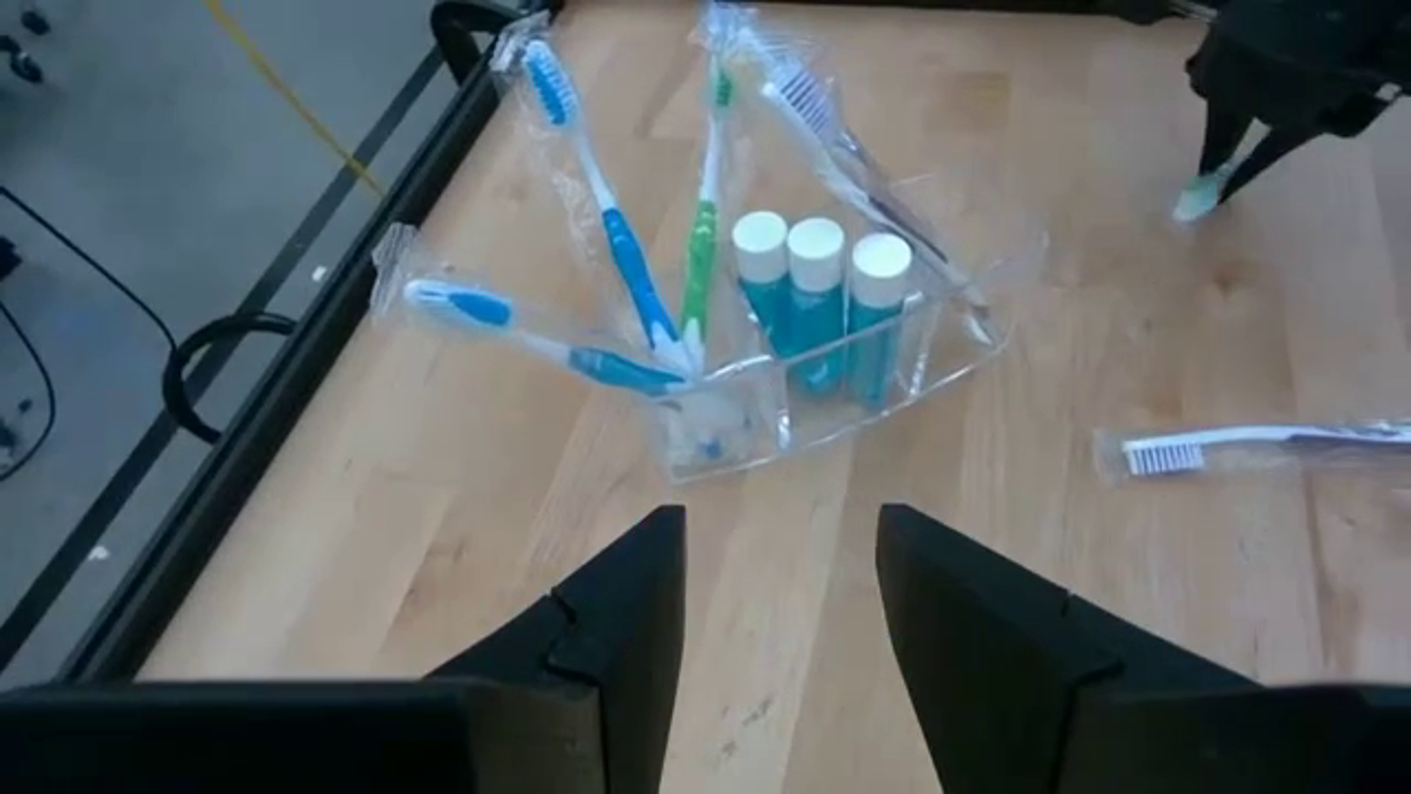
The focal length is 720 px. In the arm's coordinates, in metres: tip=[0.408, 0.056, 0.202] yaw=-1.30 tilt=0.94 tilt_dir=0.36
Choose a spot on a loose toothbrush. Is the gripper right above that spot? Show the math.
Loose toothbrush: at (1246, 437)
Spot straight below the gripper: (801, 743)
Error right in the image ≈ 0.204 m
Error up in the image ≈ 0.118 m
Image right, in the arm's axes = (cos(yaw), sin(yaw)) = (cos(-1.30), sin(-1.30)) = (0.267, -0.964)
Image up, in the arm's axes = (-sin(yaw), cos(yaw)) = (0.964, 0.267)
Move = error right × image right + error up × image up = 0.204 × (0.267, -0.964) + 0.118 × (0.964, 0.267) = (0.168, -0.165) m
Goal = tip + move = (0.408, 0.056) + (0.168, -0.165) = (0.576, -0.109) m
Distance to move = √(0.168² + (-0.165)²) = 0.235 m
Lined up (within 0.02 m)? 0.235 ≥ 0.02, so no
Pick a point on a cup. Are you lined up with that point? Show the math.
Cup: at (838, 409)
Spot straight below the gripper: (801, 743)
Error right in the image ≈ 0.028 m
Error up in the image ≈ 0.149 m
Image right, in the arm's axes = (cos(yaw), sin(yaw)) = (cos(-1.30), sin(-1.30)) = (0.267, -0.964)
Image up, in the arm's axes = (-sin(yaw), cos(yaw)) = (0.964, 0.267)
Move = error right × image right + error up × image up = 0.028 × (0.267, -0.964) + 0.149 × (0.964, 0.267) = (0.151, 0.013) m
Goal = tip + move = (0.408, 0.056) + (0.151, 0.013) = (0.559, 0.069) m
Distance to move = √(0.151² + 0.013²) = 0.152 m
Lined up (within 0.02 m)? 0.152 ≥ 0.02, so no
